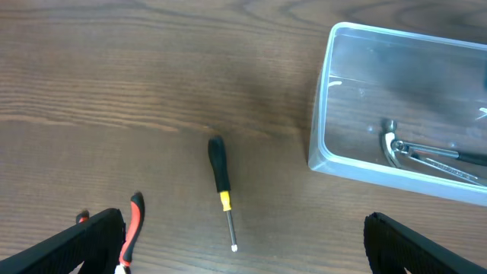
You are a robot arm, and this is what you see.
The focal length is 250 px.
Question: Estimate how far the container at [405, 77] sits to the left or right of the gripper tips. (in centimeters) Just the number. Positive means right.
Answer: 25.2

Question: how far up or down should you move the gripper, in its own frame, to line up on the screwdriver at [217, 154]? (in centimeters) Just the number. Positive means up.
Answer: -9.8

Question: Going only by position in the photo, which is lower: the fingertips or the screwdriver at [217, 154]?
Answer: The fingertips.

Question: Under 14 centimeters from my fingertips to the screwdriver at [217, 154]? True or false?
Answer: False.

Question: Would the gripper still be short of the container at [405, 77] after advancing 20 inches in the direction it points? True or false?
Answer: False.

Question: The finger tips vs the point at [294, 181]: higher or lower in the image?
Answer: Lower.

